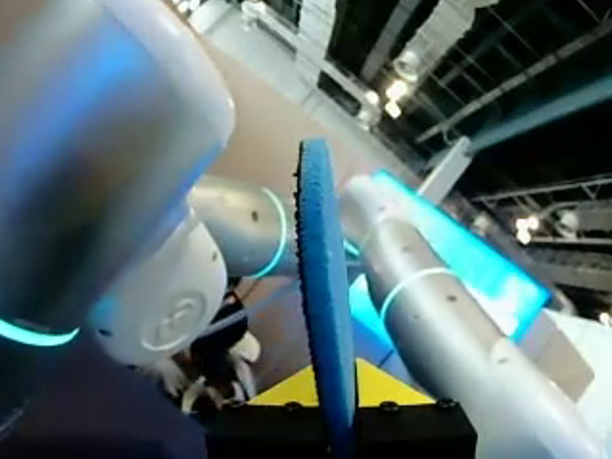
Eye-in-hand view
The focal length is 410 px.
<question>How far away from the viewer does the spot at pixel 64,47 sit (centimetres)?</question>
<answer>8.9</answer>
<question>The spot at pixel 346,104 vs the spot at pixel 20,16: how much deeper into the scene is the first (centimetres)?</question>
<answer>862.5</answer>
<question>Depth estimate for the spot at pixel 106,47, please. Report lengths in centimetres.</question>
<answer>9.3</answer>
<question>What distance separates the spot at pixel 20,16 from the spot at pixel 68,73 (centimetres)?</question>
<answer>238.4</answer>
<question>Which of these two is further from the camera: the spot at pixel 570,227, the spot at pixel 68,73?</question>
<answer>spot at pixel 570,227</answer>
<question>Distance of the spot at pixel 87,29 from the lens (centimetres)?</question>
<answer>9.0</answer>
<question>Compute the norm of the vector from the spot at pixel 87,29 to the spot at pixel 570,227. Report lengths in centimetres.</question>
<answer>1021.8</answer>
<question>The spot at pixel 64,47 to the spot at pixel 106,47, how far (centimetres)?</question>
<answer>1.3</answer>
